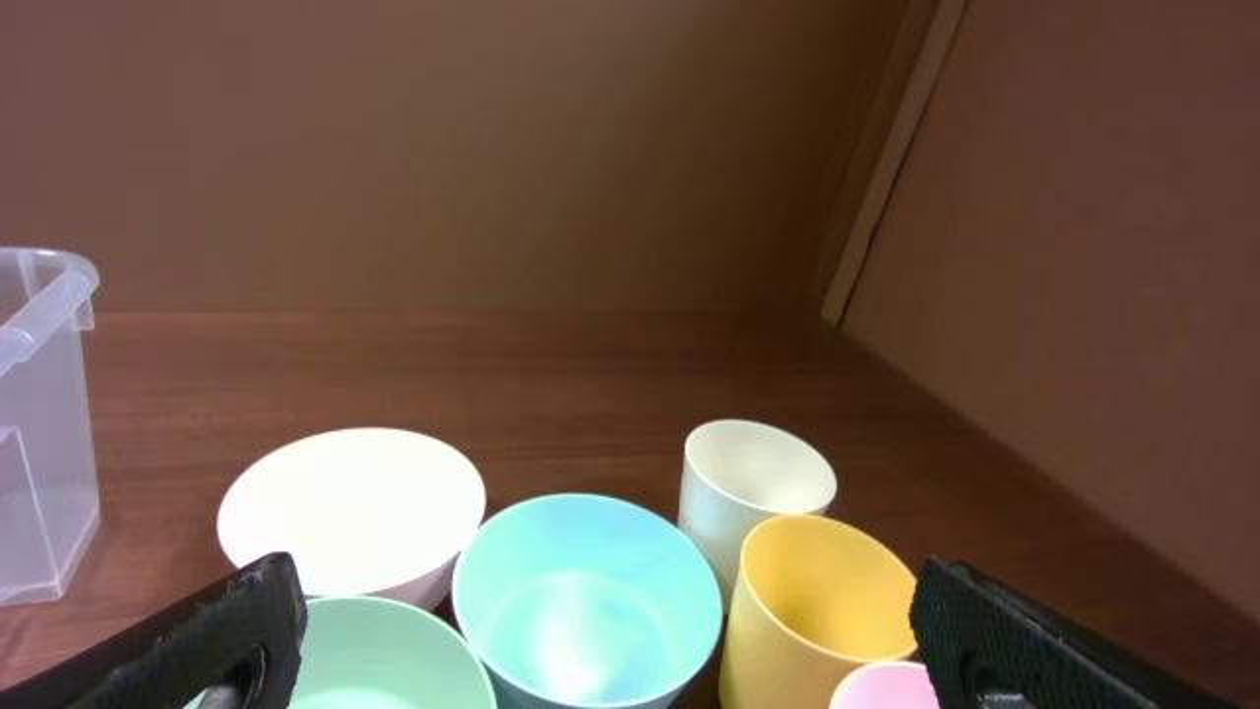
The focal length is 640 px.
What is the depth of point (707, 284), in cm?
72.4
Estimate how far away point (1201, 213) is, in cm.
44.2
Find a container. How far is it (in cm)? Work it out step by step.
Location: (50, 499)
Endpoints: (50, 251), (50, 599)
Apparent span = 599 - 251 = 348 px
True span ≈ 15.8 cm
Distance from the camera = focal length * true span / apparent span = 640 * 15.8 / 348 = 29.1 cm
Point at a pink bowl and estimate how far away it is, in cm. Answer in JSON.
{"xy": [886, 676], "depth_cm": 22.2}
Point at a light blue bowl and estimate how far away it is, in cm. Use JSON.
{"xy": [583, 591], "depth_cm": 33.7}
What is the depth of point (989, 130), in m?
0.586
